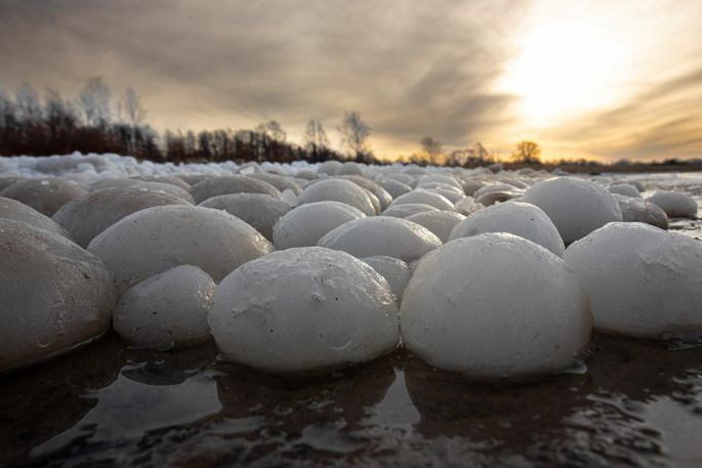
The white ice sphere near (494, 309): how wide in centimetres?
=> 24.0 centimetres
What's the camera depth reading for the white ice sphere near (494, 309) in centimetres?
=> 75.3 centimetres
